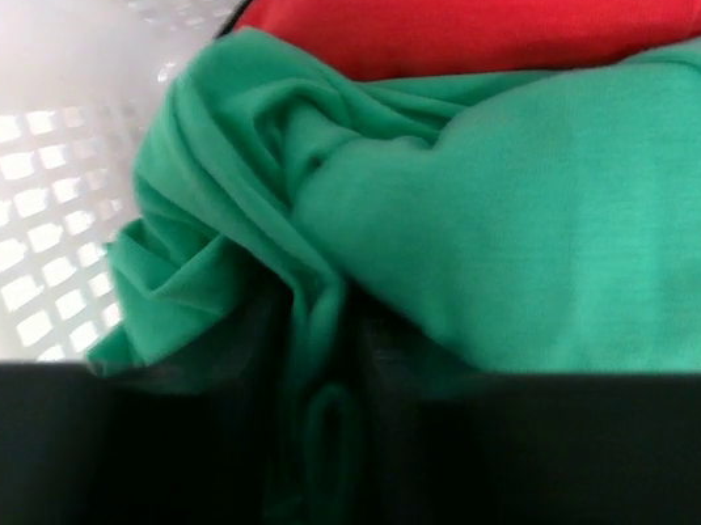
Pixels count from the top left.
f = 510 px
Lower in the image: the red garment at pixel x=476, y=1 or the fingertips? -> the fingertips
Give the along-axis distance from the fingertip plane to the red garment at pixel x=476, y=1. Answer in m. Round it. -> 0.03
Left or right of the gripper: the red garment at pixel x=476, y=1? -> right
